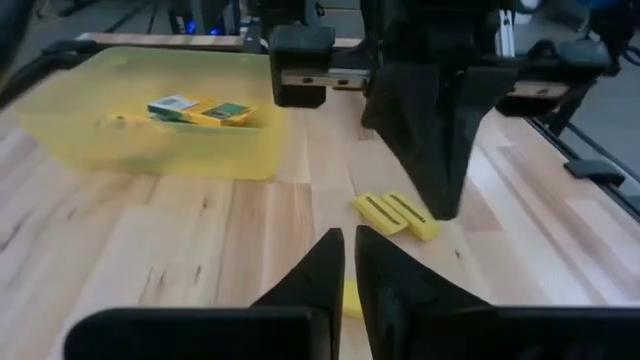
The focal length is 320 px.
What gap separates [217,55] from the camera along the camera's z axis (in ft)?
1.426

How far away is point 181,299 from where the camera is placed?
235 millimetres

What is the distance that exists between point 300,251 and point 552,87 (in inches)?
8.24

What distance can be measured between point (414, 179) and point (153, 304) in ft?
0.659

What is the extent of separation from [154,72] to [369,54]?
0.385 metres

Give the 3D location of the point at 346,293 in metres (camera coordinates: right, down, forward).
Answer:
(0.018, 0.080, 0.236)

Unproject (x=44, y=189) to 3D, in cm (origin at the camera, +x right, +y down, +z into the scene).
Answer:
(-27.2, 0.6, 31.4)

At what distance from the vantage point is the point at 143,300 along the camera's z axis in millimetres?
233

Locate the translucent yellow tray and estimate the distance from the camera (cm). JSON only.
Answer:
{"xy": [151, 150], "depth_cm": 31.7}

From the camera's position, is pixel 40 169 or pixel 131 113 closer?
pixel 40 169

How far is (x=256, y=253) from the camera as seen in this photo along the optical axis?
269 mm

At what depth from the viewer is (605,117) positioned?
2.179 metres

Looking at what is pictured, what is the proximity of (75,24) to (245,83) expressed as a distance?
410.9cm

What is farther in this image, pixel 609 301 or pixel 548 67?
pixel 609 301

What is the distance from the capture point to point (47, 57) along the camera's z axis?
0.518 m

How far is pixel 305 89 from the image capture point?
19.4 centimetres

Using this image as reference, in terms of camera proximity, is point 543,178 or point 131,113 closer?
point 543,178

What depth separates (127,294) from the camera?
0.236m
